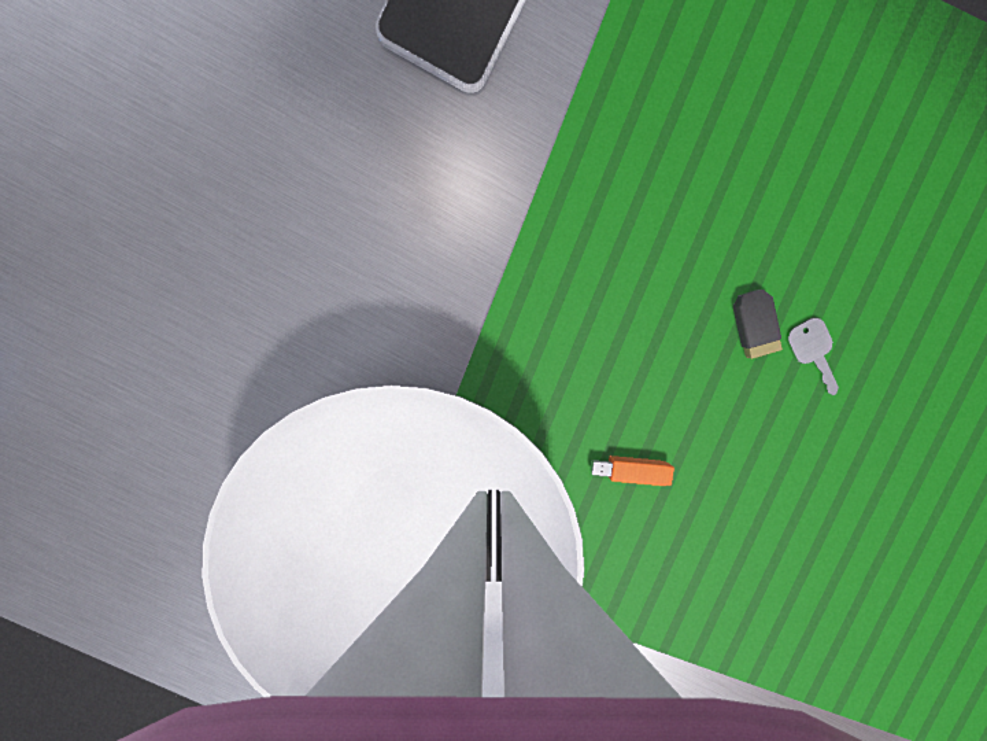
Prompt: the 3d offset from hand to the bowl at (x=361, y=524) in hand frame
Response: left 0.085 m, down 0.078 m, forward 0.161 m

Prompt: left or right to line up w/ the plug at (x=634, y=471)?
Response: right

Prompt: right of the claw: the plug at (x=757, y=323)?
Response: yep

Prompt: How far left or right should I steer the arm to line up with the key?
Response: right 0.203 m

